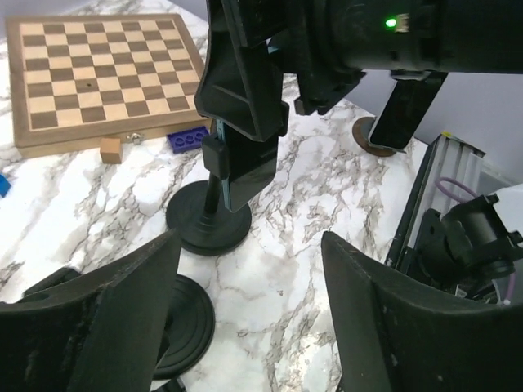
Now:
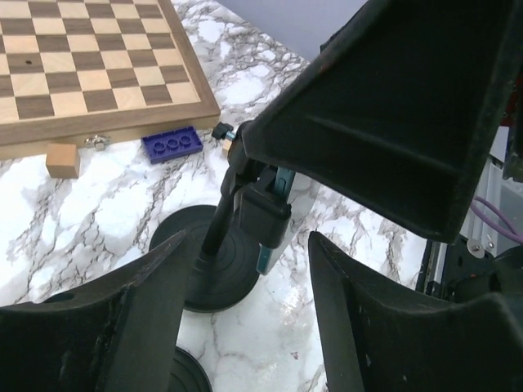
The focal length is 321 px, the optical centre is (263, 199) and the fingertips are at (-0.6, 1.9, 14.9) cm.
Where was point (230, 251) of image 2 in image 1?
[226, 211]
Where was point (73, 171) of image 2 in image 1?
[118, 157]
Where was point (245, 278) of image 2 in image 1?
[239, 227]
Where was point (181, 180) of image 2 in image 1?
[195, 165]
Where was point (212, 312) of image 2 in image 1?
[215, 257]
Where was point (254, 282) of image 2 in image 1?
[247, 231]
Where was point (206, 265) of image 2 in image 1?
[208, 220]
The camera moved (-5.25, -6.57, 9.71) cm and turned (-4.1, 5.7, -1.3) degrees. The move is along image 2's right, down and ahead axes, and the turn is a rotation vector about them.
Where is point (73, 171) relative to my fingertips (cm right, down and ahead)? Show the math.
Match in image 1: (118, 157)
Lens distortion: small
Without the rotation = (118, 157) rotated by (4.1, -5.7, 1.3) degrees = (77, 127)
Shift in y = 127 − 171 = -44 px
Pixels from centre = 127 − 199 = -72 px
Depth = (focal length × move down − pixels from centre × move ahead) ÷ shift = (321 × (-6.57) − (-72) × 9.71) ÷ (-44) = (-2108.97 − (-699.12)) ÷ (-44) = -1409.85 ÷ (-44) = 32.0 cm
Right of the camera ≈ -19.2 cm
Down from the camera ≈ -2.9 cm
Offset = (right, down, depth) − fingertips = (-19.2, -2.9, 32.0) − (-0.6, 1.9, 14.9) = (-18.6, -4.8, 17.1) cm
Between the fingers? no
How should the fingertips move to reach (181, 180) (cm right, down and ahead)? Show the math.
Match in image 1: (195, 165)
Lens distortion: small
Without the rotation = (195, 165) rotated by (4.1, -5.7, 1.3) degrees = (161, 138)
Shift in y = 138 − 180 = -42 px
Pixels from centre = 138 − 199 = -61 px
Depth = (focal length × move down − pixels from centre × move ahead) ÷ shift = (321 × (-6.57) − (-61) × 9.71) ÷ (-42) = (-2108.97 − (-592.31)) ÷ (-42) = -1516.66 ÷ (-42) = 36.1 cm
Right of the camera ≈ -9.4 cm
Down from the camera ≈ -2.2 cm
Offset = (right, down, depth) − fingertips = (-9.4, -2.2, 36.1) − (-0.6, 1.9, 14.9) = (-8.8, -4.1, 21.2) cm
Between the fingers? no
